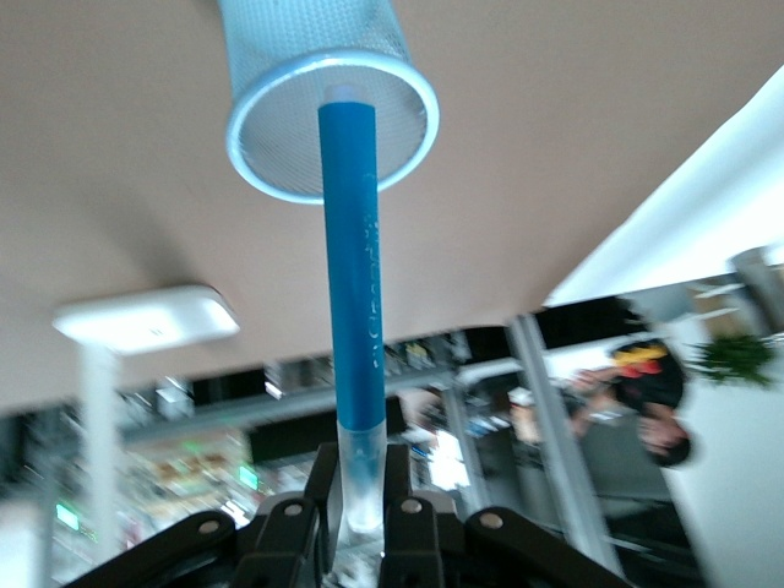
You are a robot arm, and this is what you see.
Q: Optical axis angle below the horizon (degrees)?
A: 21
